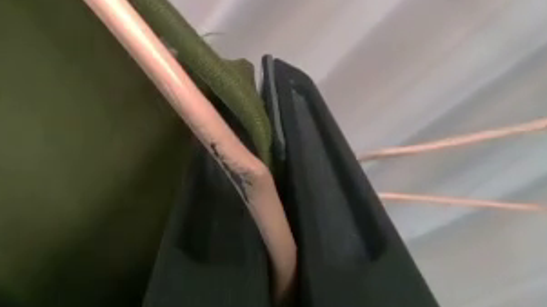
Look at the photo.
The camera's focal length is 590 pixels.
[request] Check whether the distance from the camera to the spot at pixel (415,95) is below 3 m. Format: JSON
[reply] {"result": true}
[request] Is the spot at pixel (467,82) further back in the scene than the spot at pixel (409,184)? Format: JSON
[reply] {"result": false}
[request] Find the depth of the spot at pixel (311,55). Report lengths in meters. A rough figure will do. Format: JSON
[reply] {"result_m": 1.20}
